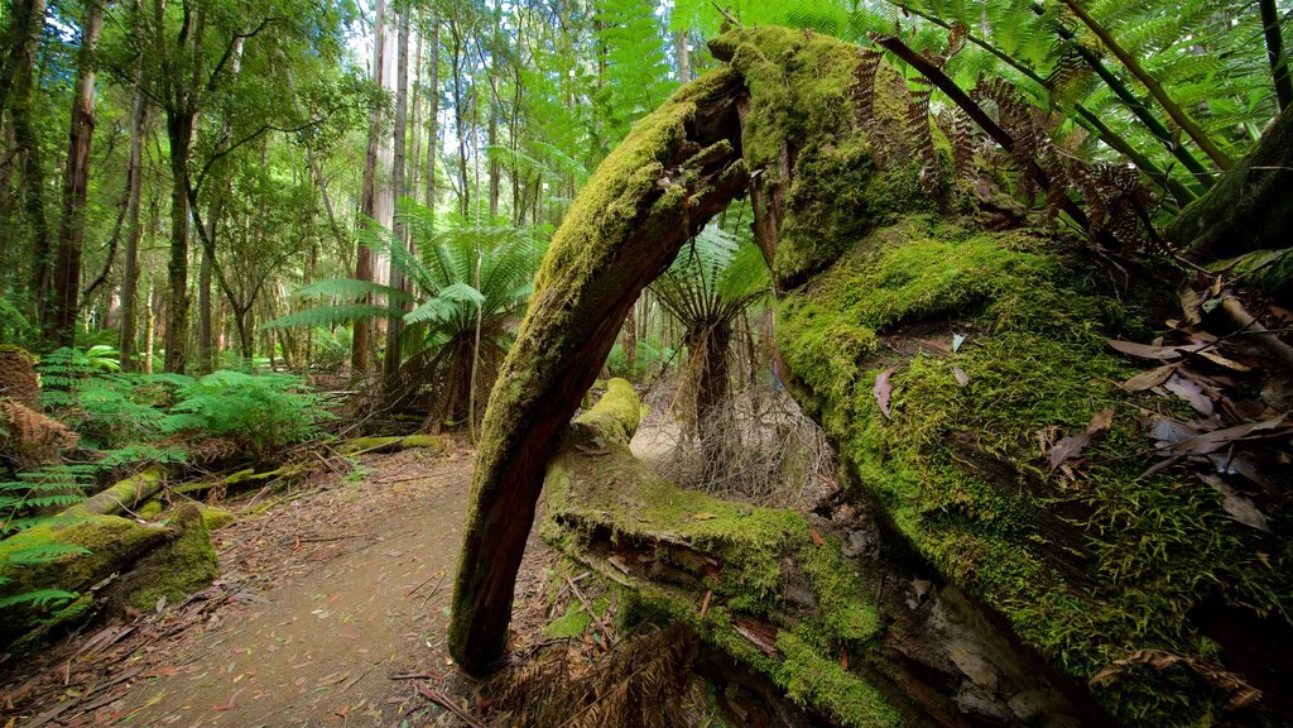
Of the pair the moss-covered log located at 583,330 and pixel 1018,603, the one farther out is the moss-covered log located at 583,330.
From the look of it, pixel 957,291 is 1.32 meters from the camera.
The z-distance from the camera to pixel 1238,573 is 0.93 meters.
